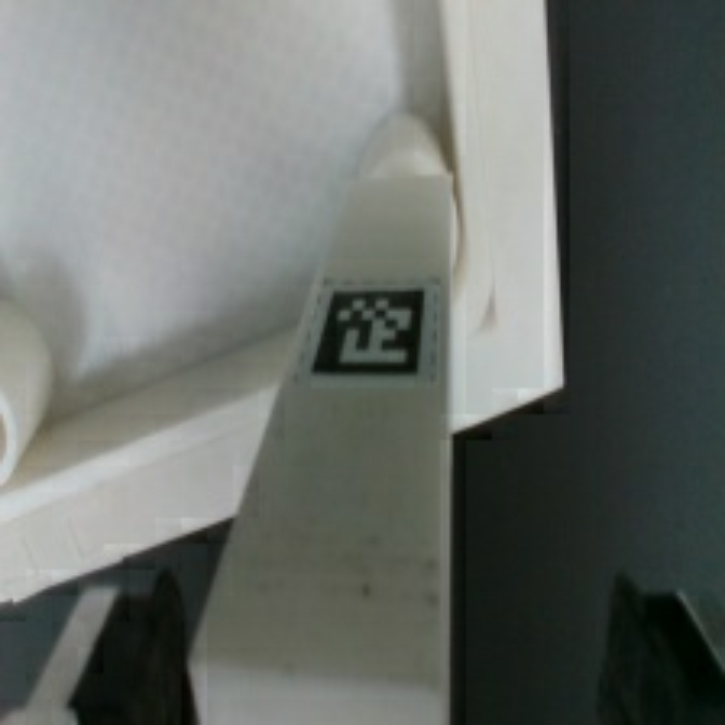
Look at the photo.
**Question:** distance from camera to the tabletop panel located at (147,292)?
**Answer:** Approx. 20.3 centimeters.

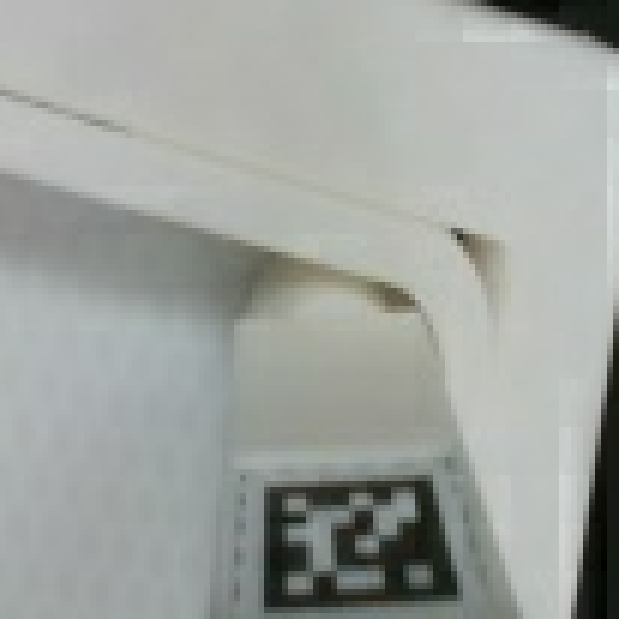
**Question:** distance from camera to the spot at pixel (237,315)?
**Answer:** Approx. 18.5 centimeters.

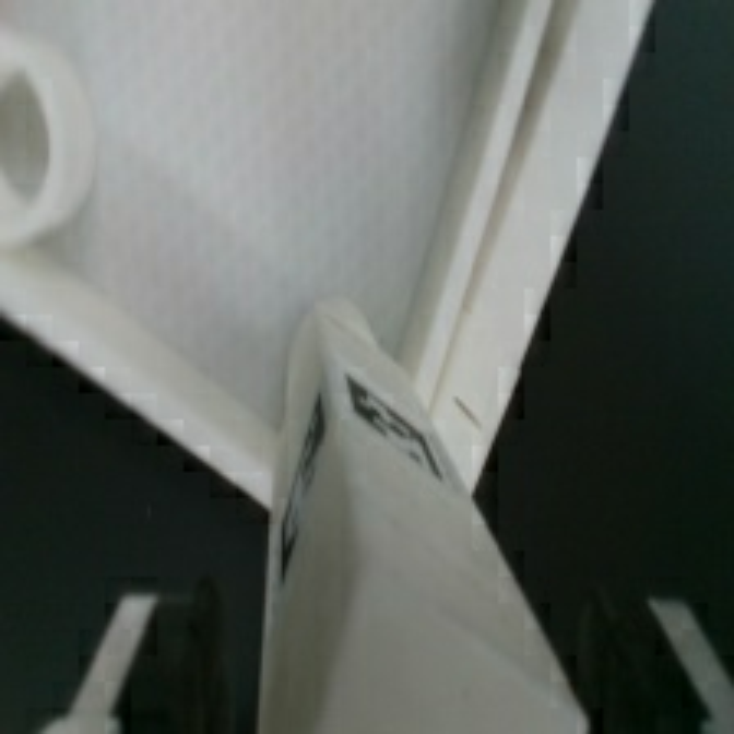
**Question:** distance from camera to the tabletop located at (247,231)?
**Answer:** Approx. 17.7 centimeters.

